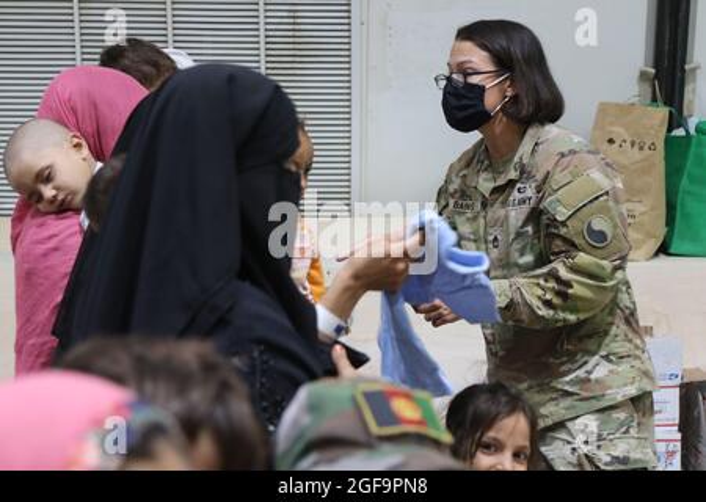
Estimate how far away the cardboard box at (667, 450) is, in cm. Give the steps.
Edges: (668, 425), (668, 470)
Physical size ≈ 16.3 cm
Size in pixels = 470 − 425 = 45 px
Focal length ≈ 1860 px
Distance = focal length × physical size / size in pixels = 1860 × 16.3 / 45 = 673.7 cm
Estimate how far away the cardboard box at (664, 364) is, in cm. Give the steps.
Edges: (664, 336), (664, 386)
Physical size ≈ 18.1 cm
Size in pixels = 386 − 336 = 50 px
Distance = focal length × physical size / size in pixels = 1860 × 18.1 / 50 = 673.3 cm
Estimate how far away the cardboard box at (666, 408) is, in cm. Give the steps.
Edges: (666, 386), (666, 425)
Physical size ≈ 14.1 cm
Size in pixels = 425 − 386 = 39 px
Distance = focal length × physical size / size in pixels = 1860 × 14.1 / 39 = 672.5 cm
